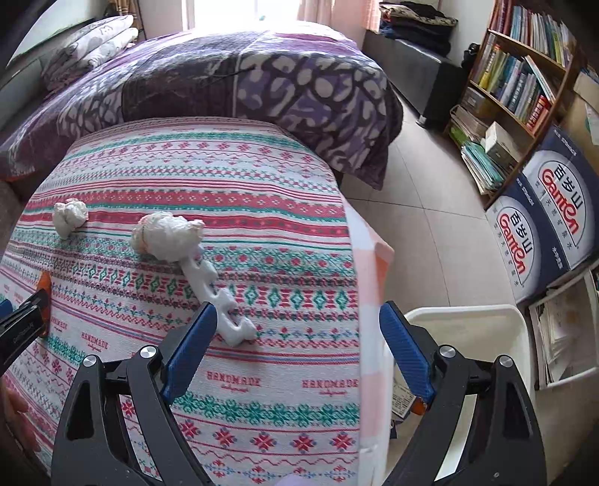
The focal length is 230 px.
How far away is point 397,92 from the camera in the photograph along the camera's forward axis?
1146 millimetres

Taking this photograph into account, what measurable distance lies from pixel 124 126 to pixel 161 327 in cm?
40.0

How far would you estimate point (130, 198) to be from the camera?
212mm

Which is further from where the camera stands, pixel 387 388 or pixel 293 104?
pixel 293 104

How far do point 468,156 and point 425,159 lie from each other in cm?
19.0

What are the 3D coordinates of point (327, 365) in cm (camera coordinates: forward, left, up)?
(15.2, -2.0, -8.9)

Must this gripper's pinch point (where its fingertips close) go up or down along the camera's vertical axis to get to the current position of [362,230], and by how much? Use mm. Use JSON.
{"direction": "up", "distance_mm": 51}

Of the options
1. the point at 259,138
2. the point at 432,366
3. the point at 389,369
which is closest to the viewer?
the point at 432,366

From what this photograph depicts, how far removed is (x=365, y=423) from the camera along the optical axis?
0.129 m

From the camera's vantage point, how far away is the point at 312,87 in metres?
0.322

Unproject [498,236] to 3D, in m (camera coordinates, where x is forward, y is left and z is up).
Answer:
(0.581, -0.690, 0.028)

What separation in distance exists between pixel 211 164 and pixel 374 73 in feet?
1.097

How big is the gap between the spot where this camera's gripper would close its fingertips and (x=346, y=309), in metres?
0.060

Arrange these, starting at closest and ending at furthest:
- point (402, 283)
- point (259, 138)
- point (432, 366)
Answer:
point (432, 366), point (259, 138), point (402, 283)

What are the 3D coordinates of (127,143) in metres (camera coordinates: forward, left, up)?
(0.263, 0.271, 0.159)

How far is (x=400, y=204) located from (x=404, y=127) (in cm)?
53.8

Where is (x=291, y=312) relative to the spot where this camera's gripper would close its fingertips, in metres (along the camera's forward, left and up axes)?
(0.043, 0.008, -0.016)

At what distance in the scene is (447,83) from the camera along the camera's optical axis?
670 millimetres

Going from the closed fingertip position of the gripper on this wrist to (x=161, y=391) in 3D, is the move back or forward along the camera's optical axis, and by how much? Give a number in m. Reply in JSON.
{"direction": "back", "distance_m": 0.075}

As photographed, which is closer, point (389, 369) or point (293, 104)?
point (389, 369)

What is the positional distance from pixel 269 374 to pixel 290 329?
3.8 centimetres

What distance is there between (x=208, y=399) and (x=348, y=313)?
0.418ft

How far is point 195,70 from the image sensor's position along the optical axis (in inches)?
11.67

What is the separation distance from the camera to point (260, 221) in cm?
21.0

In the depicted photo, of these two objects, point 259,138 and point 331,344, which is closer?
point 331,344

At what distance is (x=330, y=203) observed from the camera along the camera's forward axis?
24.1 cm

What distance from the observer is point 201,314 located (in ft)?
0.327
